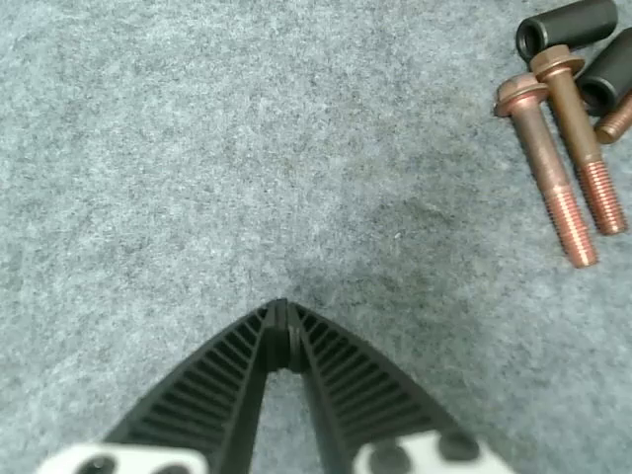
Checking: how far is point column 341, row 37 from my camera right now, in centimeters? 19.5 centimetres
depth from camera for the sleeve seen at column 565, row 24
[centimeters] 17.6 centimetres
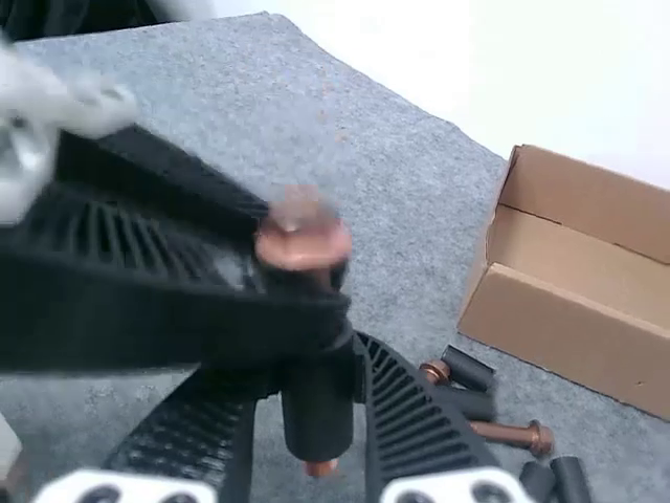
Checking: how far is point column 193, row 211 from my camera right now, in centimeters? 10.8 centimetres
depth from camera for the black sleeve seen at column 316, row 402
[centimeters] 12.2 centimetres
